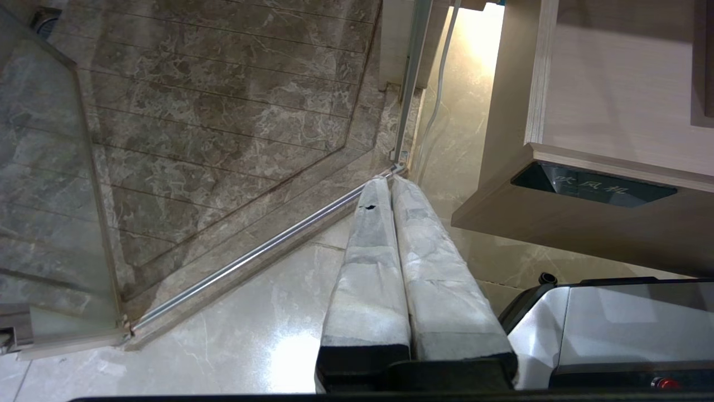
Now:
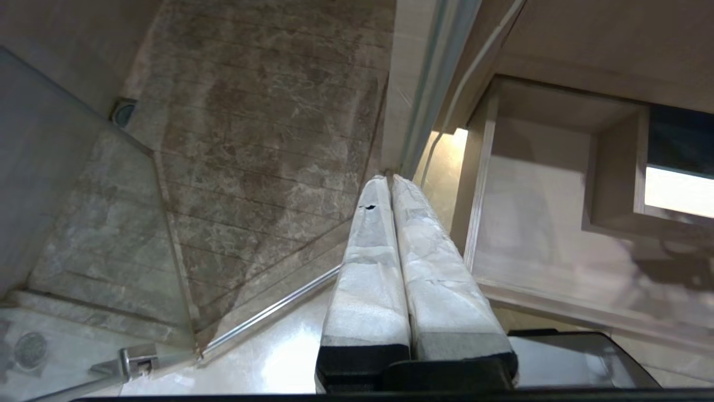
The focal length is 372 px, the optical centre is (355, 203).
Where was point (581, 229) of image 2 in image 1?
[690, 123]
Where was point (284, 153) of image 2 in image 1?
[252, 69]
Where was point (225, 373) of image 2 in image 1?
[167, 358]
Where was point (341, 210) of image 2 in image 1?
[328, 138]
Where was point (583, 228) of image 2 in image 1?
[693, 121]
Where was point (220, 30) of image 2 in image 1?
out of view
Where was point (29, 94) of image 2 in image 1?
out of view
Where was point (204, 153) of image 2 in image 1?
[148, 71]
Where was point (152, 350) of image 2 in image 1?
[23, 314]
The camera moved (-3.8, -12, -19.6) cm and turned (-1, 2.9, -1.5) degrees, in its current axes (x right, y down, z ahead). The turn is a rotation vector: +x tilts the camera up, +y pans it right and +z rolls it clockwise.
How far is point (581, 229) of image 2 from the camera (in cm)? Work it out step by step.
Match in image 1: (690, 123)
Lens distortion: small
Without the rotation = (690, 123) rotated by (1, -2.9, 1.5) degrees = (660, 128)
Parallax in y = 128 - 229 = -101 px
Pixels from centre = 128 - 203 = -75 px
Depth = (focal length × move down - pixels from centre × move ahead) / parallax = (372 × (-12) - (-75) × (-19.6)) / (-101) = (-4464 - 1470) / (-101) = -5934 / (-101) = 58.8 cm
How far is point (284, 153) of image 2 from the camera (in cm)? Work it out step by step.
Match in image 1: (252, 69)
Lens distortion: small
Without the rotation = (252, 69) rotated by (1, -2.9, 1.5) degrees = (234, 57)
Parallax in y = 57 - 153 = -96 px
Pixels from centre = 57 - 203 = -146 px
Depth = (focal length × move down - pixels from centre × move ahead) / parallax = (372 × (-12) - (-146) × (-19.6)) / (-96) = (-4464 - 2861.6) / (-96) = -7325.6 / (-96) = 76.3 cm
